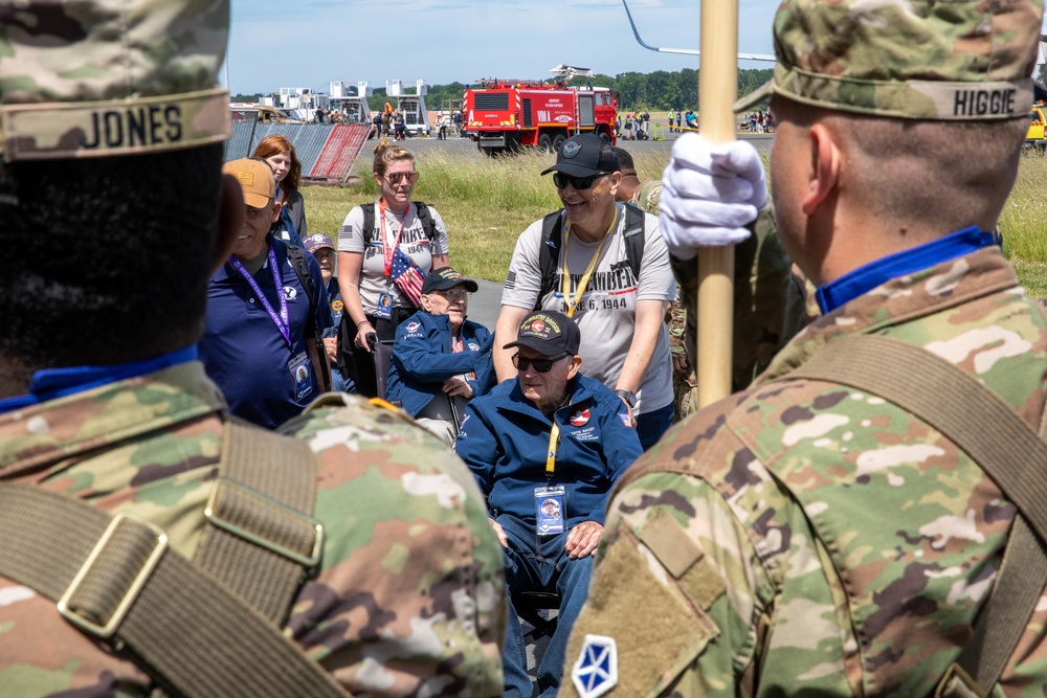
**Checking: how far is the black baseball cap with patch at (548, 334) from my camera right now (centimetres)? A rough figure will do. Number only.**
465

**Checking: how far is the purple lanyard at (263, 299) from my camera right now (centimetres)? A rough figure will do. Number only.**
459

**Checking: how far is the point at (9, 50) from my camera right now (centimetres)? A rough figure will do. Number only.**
235

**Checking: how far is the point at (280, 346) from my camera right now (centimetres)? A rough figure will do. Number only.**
459

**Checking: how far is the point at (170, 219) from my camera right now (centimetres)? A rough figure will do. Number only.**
243

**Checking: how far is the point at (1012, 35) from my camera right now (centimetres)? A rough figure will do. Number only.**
268

